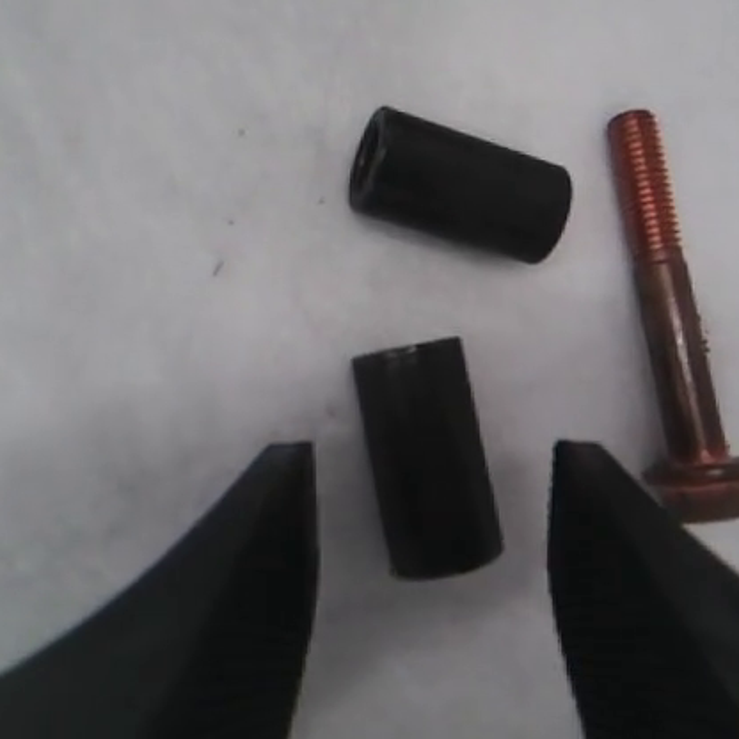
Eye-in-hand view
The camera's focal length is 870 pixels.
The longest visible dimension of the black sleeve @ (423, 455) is 3.3 centimeters.
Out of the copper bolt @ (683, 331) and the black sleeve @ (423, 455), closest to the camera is the black sleeve.
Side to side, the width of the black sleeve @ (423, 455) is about 1.7 centimeters.
